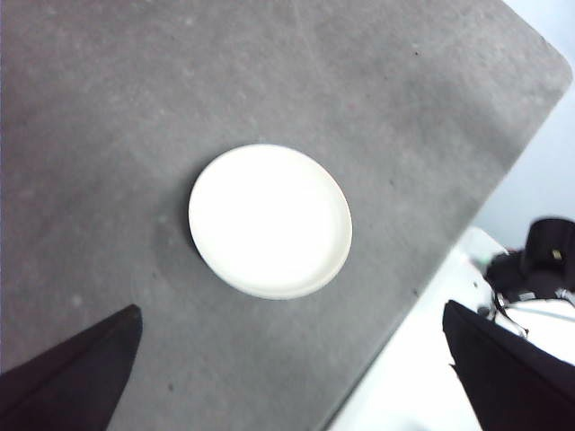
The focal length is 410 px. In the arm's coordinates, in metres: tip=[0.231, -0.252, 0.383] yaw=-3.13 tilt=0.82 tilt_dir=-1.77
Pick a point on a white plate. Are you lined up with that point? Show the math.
White plate: at (270, 219)
Spot straight below the gripper: (222, 380)
Gap right in the picture ~ 0.046 m
Gap up in the picture ~ 0.188 m
Picture right, in the arm's axes = (cos(yaw), sin(yaw)) = (cos(-3.13), sin(-3.13)) = (-1.000, -0.012)
Picture up, in the arm's axes = (-sin(yaw), cos(yaw)) = (0.012, -1.000)
Move = gap right * picture right + gap up * picture up = 0.046 * (-1.000, -0.012) + 0.188 * (0.012, -1.000) = (-0.044, -0.189) m
Goal = tip + move = (0.231, -0.252) + (-0.044, -0.189) = (0.187, -0.441) m
Distance to move = sqrt((-0.044)**2 + (-0.189)**2) = 0.194 m
Lined up (within 0.02 m)? 0.194 >= 0.02, so no
